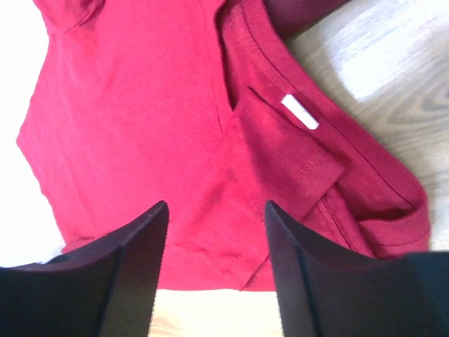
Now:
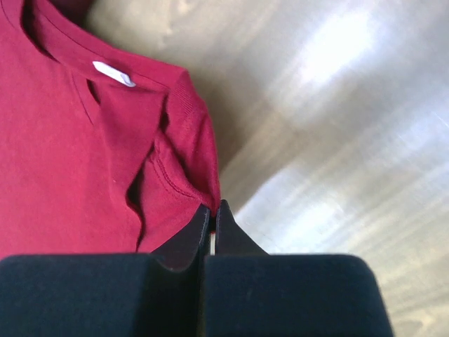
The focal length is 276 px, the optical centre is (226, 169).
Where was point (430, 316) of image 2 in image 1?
out of view
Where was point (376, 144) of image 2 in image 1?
out of view
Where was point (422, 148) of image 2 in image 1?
out of view
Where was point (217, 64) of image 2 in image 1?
out of view
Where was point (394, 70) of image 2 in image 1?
out of view
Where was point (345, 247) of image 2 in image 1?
out of view
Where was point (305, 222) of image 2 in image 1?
out of view
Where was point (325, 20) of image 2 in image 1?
out of view
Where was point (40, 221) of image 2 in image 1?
hidden
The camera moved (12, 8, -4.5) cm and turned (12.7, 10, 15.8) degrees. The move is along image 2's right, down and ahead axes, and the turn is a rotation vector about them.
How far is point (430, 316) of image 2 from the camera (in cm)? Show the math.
Same point in image 1: out of view, so can't triangulate
Depth by eye ≈ 19.9 cm
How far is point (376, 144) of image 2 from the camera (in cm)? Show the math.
Same point in image 1: out of view, so can't triangulate
Depth by eye ≈ 18.0 cm
